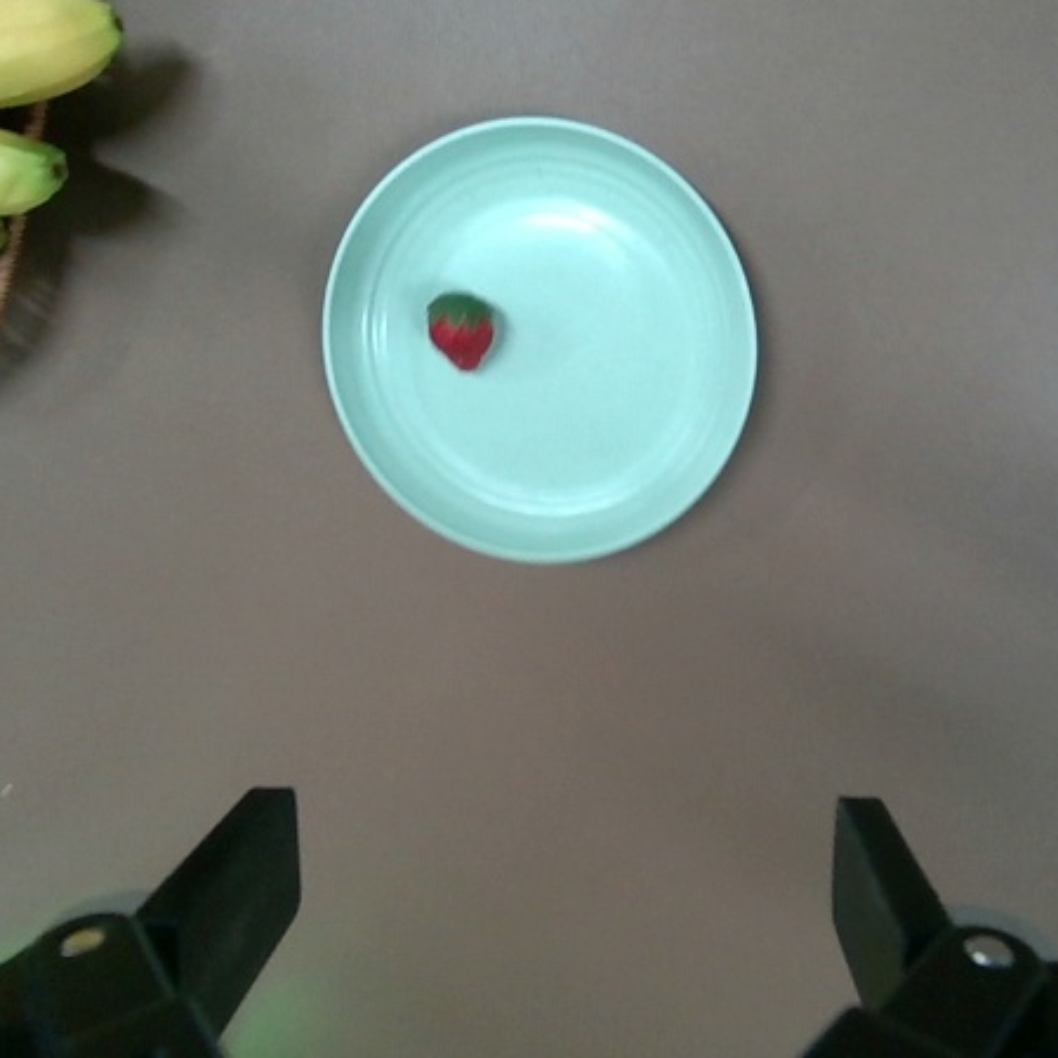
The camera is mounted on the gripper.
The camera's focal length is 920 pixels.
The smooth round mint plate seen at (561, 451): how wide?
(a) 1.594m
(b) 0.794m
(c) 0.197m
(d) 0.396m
(c) 0.197m
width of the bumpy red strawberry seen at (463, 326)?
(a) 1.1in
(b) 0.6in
(a) 1.1in
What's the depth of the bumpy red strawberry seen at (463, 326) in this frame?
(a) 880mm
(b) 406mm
(b) 406mm
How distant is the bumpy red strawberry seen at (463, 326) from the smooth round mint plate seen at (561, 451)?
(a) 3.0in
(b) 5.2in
(a) 3.0in
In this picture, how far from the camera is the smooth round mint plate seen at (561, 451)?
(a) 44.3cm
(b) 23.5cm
(a) 44.3cm
